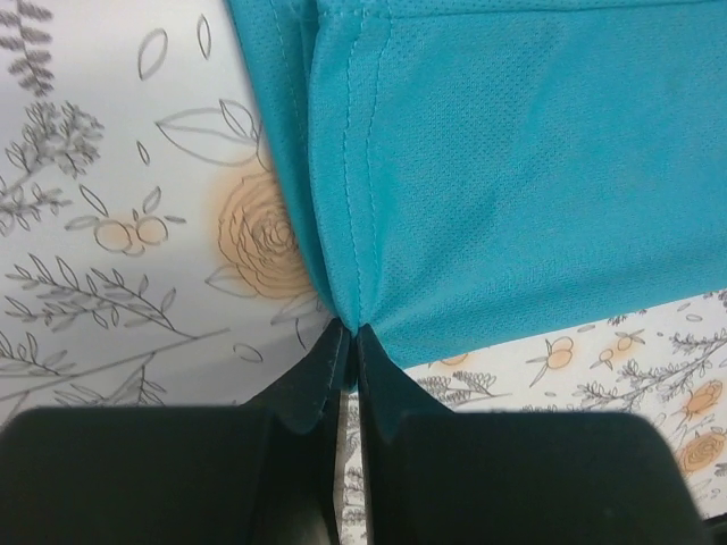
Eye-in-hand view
Does the extended centerline of the gripper come within 40 mm of the teal cloth at (x=511, y=176)?
A) No B) Yes
A
Robot, how far forward along the tool axis is the teal cloth at (x=511, y=176) from your fingertips?
A) 46 mm B) 31 mm
B
